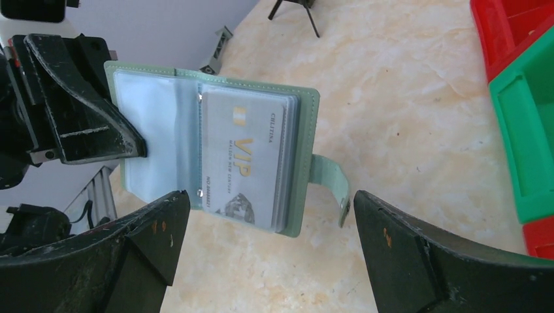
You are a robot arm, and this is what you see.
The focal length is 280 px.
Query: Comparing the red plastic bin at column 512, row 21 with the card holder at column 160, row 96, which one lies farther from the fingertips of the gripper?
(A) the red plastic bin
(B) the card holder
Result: (A)
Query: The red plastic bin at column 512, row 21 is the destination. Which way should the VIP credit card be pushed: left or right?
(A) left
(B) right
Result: (B)
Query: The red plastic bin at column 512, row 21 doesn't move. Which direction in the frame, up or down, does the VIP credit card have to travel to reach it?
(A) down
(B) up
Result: (B)
